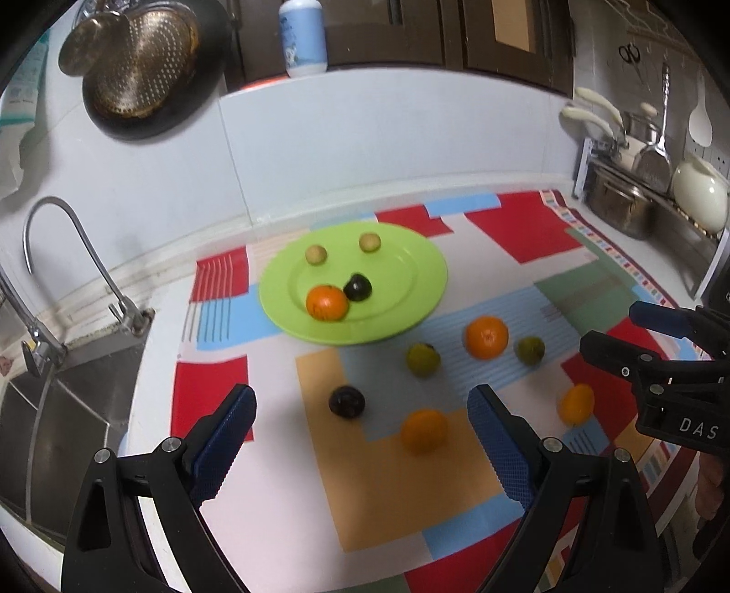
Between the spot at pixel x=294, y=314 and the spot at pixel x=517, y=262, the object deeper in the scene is the spot at pixel x=517, y=262.
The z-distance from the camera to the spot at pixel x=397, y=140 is 14.3 in.
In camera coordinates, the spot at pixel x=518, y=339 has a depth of 9.9 in.
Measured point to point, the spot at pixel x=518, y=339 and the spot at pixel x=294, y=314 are 9.1 in apart.
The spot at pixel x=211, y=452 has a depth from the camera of 2.7 in.
